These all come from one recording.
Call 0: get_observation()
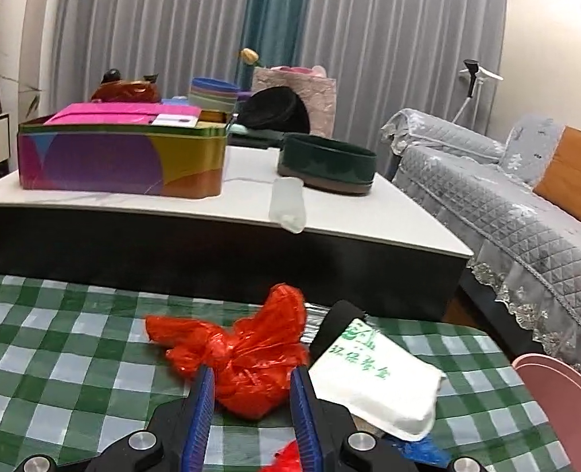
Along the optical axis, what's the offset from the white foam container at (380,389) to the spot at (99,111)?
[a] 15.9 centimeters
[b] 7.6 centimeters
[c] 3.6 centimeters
a
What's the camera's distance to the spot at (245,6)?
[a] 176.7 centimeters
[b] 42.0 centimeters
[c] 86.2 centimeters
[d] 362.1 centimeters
a
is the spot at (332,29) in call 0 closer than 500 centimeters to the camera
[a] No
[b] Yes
b
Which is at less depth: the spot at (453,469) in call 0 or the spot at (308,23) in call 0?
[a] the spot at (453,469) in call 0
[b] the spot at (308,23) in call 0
a
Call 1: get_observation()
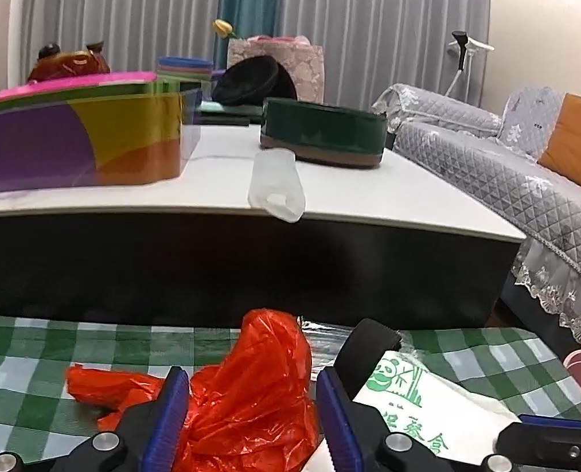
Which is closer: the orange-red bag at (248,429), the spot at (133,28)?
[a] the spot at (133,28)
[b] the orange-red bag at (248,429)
b
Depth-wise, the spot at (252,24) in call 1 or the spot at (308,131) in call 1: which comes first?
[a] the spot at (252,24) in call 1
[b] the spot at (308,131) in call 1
b
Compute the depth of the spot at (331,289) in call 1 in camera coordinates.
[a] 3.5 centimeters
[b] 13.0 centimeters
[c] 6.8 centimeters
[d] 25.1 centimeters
d
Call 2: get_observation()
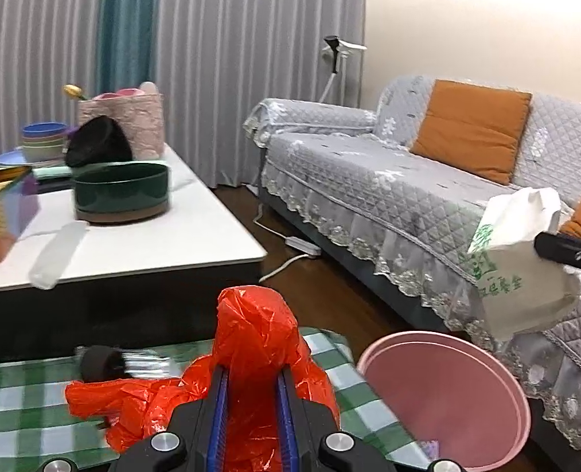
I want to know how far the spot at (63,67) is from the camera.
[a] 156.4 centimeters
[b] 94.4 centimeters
a
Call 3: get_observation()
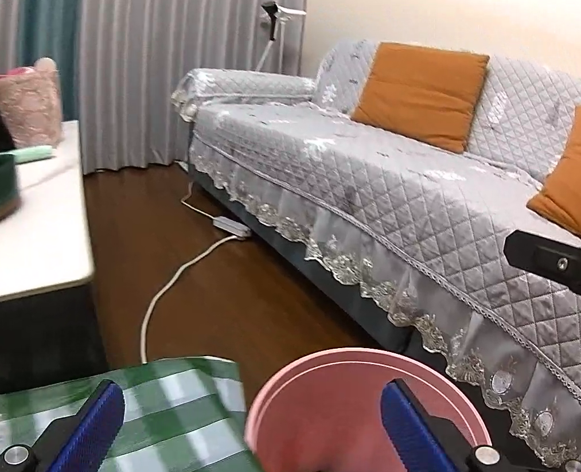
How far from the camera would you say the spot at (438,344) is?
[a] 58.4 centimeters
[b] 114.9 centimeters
a
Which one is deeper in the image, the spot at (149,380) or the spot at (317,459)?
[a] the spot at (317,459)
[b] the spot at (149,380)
a
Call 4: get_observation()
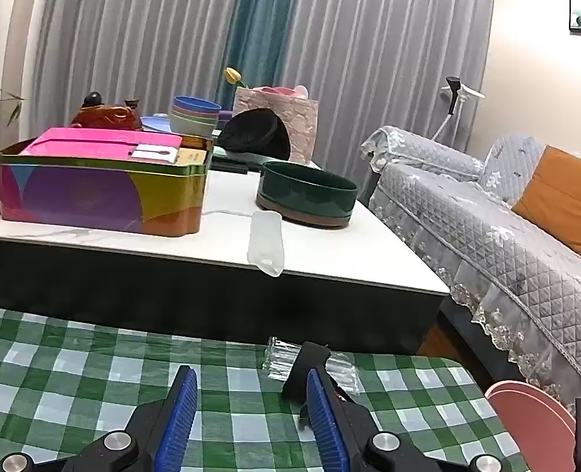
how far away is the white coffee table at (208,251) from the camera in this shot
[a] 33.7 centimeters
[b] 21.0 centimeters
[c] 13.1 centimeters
a
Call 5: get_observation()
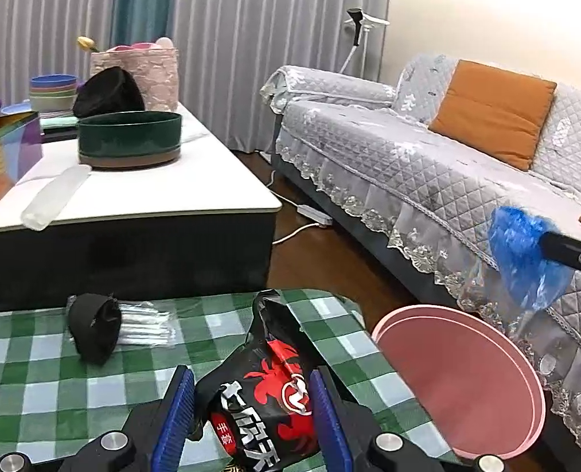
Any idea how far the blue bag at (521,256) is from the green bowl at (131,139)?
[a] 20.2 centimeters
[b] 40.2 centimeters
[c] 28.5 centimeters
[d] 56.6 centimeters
b
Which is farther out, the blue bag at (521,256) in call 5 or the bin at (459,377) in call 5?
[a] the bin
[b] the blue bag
a
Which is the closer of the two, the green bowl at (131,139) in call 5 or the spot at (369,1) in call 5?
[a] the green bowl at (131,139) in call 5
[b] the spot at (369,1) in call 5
a
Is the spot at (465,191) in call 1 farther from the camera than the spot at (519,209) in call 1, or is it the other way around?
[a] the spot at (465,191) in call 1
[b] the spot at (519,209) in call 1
a
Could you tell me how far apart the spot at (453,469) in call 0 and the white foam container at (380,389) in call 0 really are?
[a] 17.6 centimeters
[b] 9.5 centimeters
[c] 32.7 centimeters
a
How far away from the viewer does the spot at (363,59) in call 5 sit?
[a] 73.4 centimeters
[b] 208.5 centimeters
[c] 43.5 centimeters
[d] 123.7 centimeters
b
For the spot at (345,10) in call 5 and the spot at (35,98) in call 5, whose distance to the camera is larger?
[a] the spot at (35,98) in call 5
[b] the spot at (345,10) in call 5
b
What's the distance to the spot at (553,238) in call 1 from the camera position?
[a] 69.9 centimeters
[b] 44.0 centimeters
a
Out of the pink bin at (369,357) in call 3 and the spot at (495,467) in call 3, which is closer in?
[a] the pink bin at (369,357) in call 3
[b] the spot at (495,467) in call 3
b
